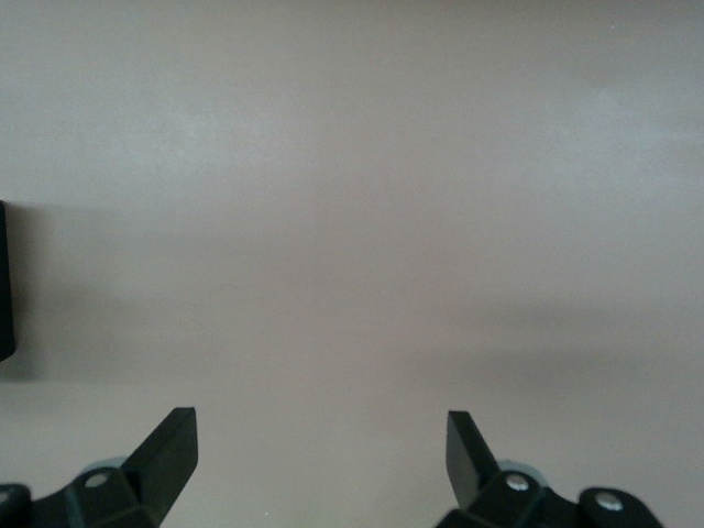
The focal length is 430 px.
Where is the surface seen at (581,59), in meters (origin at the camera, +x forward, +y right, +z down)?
(0.526, 0.283, -0.257)

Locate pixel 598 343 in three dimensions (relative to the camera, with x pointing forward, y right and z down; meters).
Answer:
(0.578, 0.334, 0.107)

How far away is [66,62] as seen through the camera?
543 mm

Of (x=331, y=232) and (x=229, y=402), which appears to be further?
(x=229, y=402)

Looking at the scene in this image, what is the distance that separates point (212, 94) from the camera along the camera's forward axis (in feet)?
1.785

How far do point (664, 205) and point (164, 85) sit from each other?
0.667 metres

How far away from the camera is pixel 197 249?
0.575 metres

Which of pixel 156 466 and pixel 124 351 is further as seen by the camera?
pixel 124 351

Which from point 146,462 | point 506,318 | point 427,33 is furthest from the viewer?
point 506,318

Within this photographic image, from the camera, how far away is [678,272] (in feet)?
1.841

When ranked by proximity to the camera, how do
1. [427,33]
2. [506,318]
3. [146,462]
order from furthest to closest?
[506,318] → [427,33] → [146,462]

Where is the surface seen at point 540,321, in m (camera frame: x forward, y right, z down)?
(0.576, 0.252, 0.076)

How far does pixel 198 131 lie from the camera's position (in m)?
0.552

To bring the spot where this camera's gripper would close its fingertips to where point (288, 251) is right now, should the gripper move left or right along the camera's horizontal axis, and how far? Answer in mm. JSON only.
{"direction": "left", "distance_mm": 78}

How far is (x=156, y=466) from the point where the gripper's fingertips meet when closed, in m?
0.064

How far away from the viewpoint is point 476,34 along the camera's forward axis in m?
0.525

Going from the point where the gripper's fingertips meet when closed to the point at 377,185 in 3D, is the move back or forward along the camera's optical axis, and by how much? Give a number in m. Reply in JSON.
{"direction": "forward", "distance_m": 0.392}

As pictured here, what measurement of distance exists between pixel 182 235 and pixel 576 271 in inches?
20.93

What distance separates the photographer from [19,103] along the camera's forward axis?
0.553 meters

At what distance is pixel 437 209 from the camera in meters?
0.558

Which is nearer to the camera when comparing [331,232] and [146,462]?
[146,462]

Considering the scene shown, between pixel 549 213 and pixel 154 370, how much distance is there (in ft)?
1.914

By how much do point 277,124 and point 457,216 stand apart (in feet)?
0.857

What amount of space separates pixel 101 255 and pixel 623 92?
28.21 inches

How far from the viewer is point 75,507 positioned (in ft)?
0.319

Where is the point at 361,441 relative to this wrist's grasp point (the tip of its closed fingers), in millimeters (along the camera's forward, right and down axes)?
(445, 20, 193)
